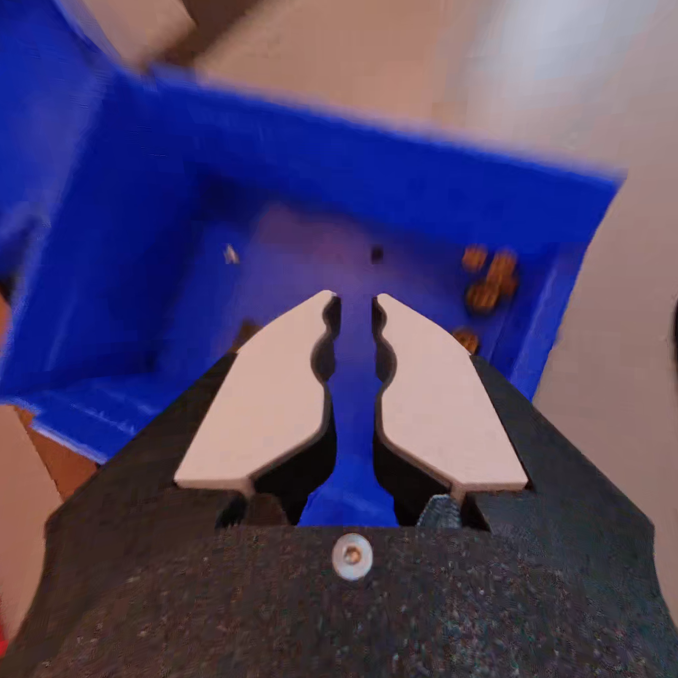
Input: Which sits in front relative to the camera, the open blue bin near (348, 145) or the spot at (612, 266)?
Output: The open blue bin near (348, 145).
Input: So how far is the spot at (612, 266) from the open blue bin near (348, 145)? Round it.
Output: Approximately 20 centimeters.
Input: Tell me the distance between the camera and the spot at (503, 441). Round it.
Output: Approximately 7 centimeters.
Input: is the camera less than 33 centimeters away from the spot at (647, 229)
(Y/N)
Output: Y.
